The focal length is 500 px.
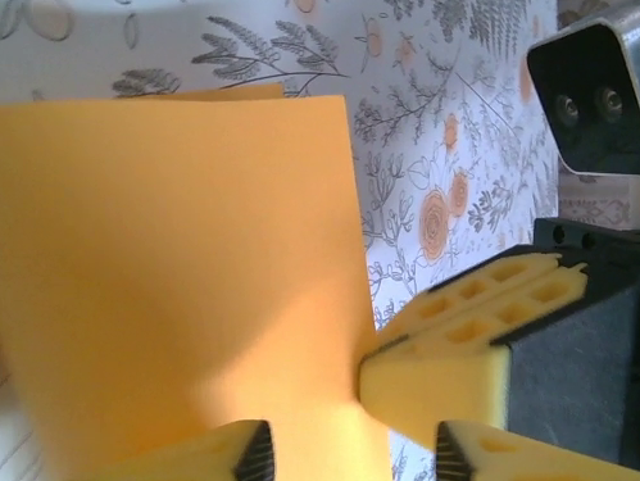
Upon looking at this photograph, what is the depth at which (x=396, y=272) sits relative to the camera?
23.8cm

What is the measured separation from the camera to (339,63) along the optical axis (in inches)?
7.44

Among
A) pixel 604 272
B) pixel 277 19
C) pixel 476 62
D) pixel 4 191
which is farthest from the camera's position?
pixel 476 62

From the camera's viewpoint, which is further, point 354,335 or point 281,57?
point 281,57

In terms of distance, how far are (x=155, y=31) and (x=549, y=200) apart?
486 millimetres

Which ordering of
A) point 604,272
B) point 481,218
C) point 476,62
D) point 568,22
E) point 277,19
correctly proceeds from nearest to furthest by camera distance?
point 604,272 < point 277,19 < point 476,62 < point 481,218 < point 568,22

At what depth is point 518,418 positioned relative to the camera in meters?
0.109

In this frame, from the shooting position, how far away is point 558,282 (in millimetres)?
126

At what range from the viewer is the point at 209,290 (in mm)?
110

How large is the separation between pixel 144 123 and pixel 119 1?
36 mm

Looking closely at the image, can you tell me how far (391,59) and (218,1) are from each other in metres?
0.103

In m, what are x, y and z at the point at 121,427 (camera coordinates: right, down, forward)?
(-0.041, 0.039, 0.103)

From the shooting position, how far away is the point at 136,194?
10.1cm

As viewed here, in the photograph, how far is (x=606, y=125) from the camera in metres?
0.132

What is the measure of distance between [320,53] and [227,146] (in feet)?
0.274

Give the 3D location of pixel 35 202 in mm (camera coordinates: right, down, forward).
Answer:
(-52, -7, 93)

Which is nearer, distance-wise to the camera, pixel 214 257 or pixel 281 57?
pixel 214 257

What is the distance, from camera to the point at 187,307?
107 mm

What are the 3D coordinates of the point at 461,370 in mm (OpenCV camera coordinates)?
(32, 30, 111)

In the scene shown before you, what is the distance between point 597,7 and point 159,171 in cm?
59.2

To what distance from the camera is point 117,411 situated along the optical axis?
103mm

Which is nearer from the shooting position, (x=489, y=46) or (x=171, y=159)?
(x=171, y=159)

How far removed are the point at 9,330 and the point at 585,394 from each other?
0.125m
